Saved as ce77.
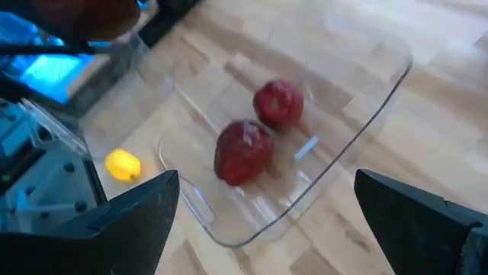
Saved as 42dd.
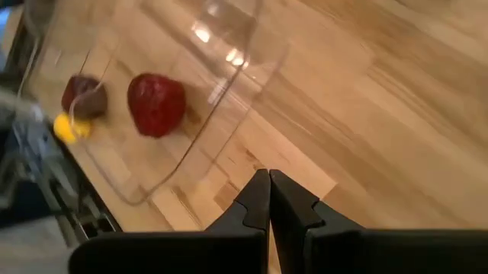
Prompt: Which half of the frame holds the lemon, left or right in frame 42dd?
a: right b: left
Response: b

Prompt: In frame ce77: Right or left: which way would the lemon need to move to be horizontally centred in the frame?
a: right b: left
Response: a

